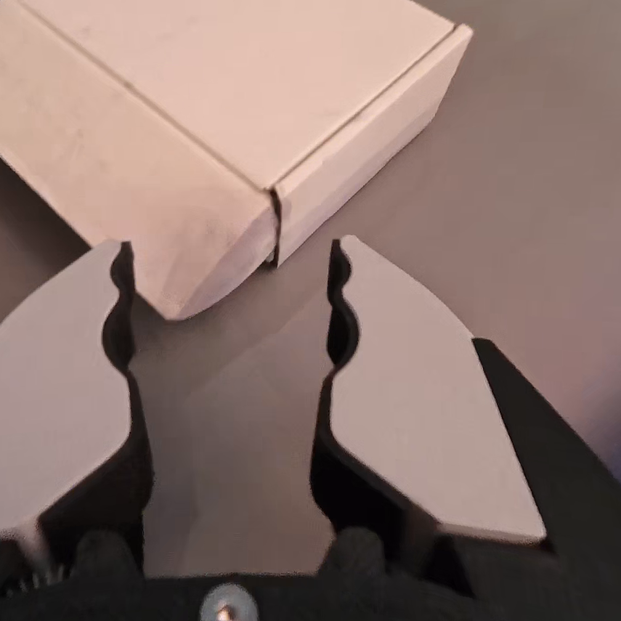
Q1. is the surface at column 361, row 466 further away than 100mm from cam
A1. no

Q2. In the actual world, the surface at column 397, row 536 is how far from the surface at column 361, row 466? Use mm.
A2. 10mm or so.

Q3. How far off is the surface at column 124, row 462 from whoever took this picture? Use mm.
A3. Looks like 69mm.

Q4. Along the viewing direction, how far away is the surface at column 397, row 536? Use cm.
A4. That's 7.1cm.

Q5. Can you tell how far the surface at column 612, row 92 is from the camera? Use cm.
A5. It's roughly 25.3cm from the lens.

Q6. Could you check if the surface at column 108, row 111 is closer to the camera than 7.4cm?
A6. no

